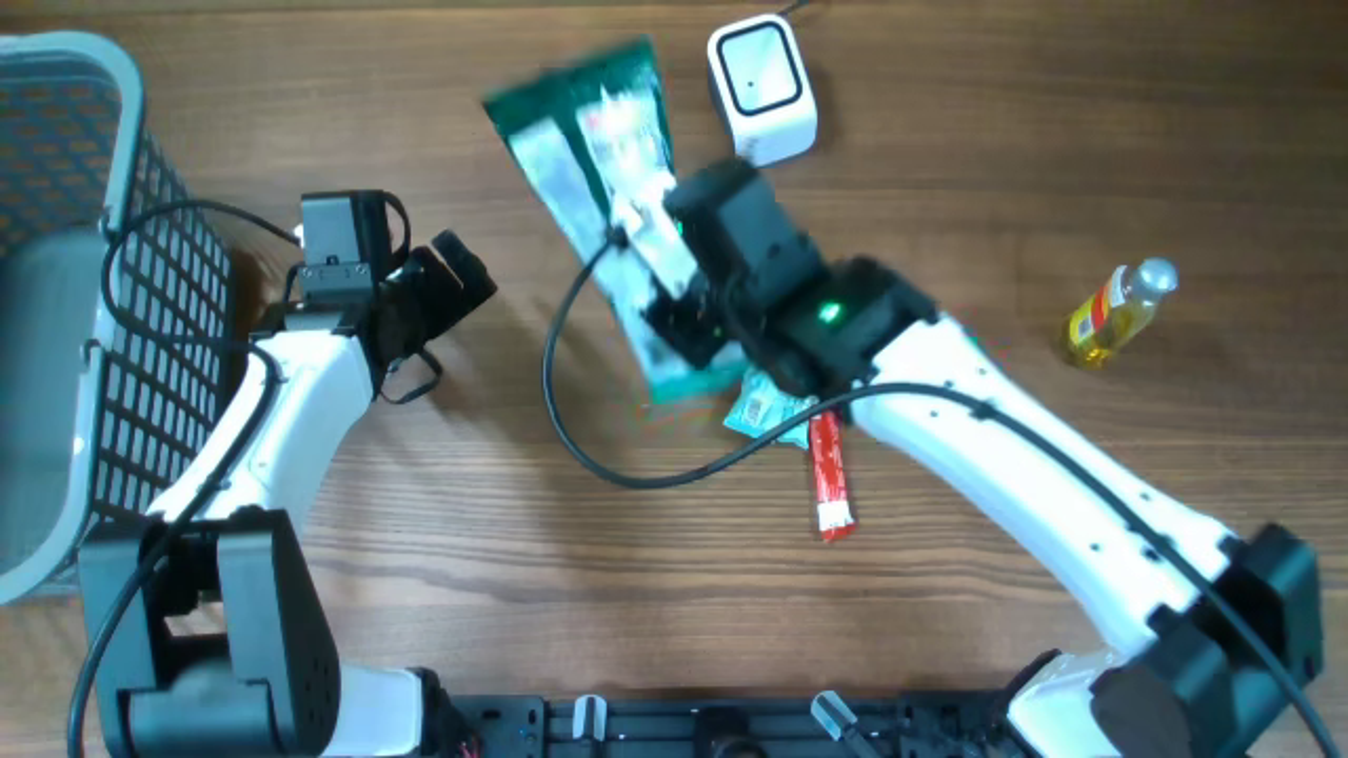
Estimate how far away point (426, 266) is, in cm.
78.7
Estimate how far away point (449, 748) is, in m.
0.719
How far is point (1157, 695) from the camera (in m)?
0.400
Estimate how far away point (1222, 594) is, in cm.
46.7
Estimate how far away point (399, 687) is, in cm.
65.8
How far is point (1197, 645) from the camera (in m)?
0.395
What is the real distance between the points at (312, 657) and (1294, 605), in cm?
44.5
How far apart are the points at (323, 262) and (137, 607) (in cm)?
29.7
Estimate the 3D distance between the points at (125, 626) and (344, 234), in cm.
31.2
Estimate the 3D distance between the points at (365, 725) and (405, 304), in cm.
30.7
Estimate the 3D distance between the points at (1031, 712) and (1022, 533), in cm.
23.9
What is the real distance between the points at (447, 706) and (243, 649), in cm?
31.5
